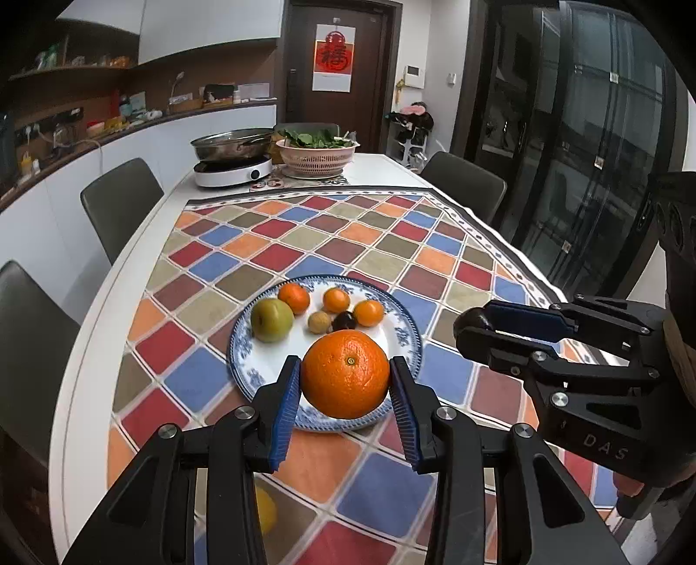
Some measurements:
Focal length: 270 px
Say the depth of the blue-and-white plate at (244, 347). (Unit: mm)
275mm.
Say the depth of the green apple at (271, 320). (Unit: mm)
271mm.
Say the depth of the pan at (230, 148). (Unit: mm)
589mm.
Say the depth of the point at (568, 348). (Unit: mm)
315mm.
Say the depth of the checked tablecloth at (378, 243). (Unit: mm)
478mm.
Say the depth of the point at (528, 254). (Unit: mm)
1307mm.
